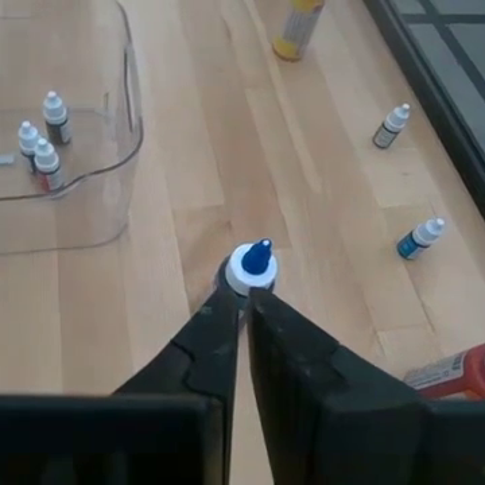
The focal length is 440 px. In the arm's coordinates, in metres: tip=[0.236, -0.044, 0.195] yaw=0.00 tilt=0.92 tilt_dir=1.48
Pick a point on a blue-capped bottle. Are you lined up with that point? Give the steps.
Blue-capped bottle: at (419, 240)
Going straight down, the gripper lands at: (182, 434)
Error right in the image ≈ 0.184 m
Error up in the image ≈ 0.142 m
Image right, in the arm's axes = (cos(yaw), sin(yaw)) = (cos(0.00), sin(0.00)) = (1.000, 0.000)
Image up, in the arm's axes = (-sin(yaw), cos(yaw)) = (0.000, 1.000)
Move = error right · image right + error up · image up = 0.184 · (1.000, 0.000) + 0.142 · (0.000, 1.000) = (0.184, 0.142) m
New position = tip + move = (0.236, -0.044) + (0.184, 0.142) = (0.420, 0.098) m
Length of the move = √(0.184² + 0.142²) = 0.232 m
Lined up (within 0.02 m)? 0.232 ≥ 0.02, so no
